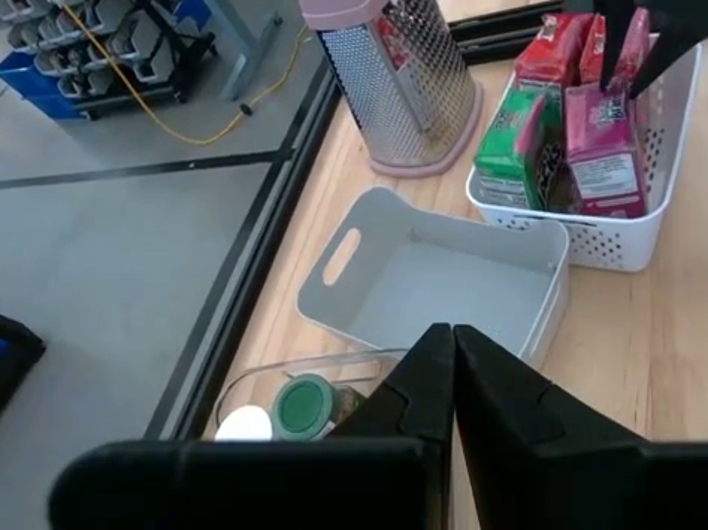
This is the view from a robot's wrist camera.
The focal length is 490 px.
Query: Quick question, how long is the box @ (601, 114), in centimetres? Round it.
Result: 9 centimetres.
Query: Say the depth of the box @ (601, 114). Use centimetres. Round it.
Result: It's about 33 centimetres away.
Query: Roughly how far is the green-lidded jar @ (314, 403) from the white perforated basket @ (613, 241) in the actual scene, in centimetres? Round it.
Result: Best guess: 24 centimetres.
